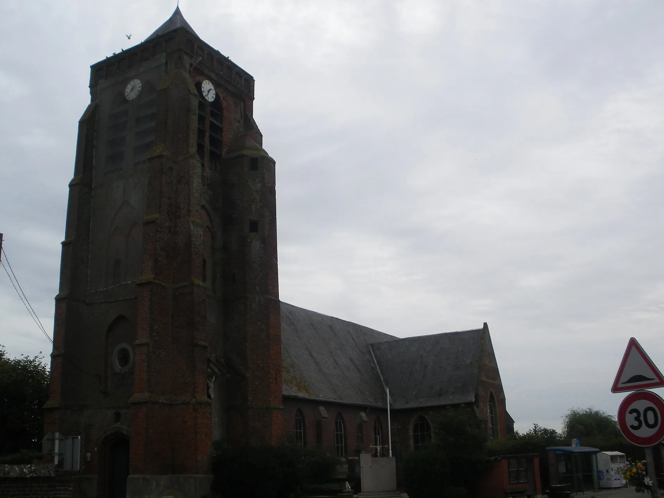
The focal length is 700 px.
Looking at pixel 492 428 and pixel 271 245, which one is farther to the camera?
pixel 492 428

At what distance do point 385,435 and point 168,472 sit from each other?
18.9 meters

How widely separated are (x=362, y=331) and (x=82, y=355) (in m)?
23.8

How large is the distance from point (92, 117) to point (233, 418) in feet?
54.4

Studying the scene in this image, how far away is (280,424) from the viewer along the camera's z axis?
3210 cm

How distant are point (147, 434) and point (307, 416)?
35.7 ft

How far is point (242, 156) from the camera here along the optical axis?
3494cm

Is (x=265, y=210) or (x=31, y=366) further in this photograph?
(x=31, y=366)

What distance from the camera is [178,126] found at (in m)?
32.2

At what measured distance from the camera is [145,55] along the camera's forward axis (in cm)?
3503

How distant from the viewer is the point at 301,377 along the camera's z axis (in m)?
37.7

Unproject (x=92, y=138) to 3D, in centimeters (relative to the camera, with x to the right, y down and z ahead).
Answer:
(-1197, -550, 3494)

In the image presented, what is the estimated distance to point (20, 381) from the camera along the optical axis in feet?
130

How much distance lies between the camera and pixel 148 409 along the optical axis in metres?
27.8

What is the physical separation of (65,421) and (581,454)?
935 inches

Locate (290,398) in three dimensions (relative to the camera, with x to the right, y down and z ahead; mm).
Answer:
(-2087, 7451, 34941)

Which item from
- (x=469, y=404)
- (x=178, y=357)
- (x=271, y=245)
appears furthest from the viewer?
(x=469, y=404)

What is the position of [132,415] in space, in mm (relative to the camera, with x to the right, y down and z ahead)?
(-7937, 6620, 27909)

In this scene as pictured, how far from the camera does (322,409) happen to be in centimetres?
3773

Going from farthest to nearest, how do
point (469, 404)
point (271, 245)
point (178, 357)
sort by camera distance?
1. point (469, 404)
2. point (271, 245)
3. point (178, 357)

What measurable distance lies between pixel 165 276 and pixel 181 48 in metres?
11.6

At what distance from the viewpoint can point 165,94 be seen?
3261 centimetres

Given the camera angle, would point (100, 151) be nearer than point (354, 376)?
Yes
